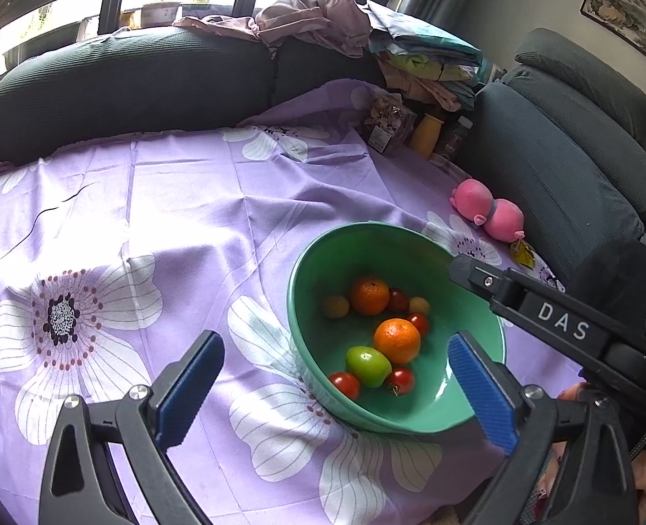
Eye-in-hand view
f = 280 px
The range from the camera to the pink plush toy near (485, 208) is 48.8 cm.
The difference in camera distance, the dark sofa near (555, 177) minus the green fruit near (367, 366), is 27.0 cm.
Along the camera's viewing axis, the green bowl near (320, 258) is 25.2 cm out.
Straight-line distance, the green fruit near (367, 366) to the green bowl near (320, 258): 10.4 cm.
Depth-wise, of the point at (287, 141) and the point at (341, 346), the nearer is the point at (341, 346).
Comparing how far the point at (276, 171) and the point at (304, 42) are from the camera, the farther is the point at (304, 42).
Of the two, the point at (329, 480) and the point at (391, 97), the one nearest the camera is the point at (329, 480).
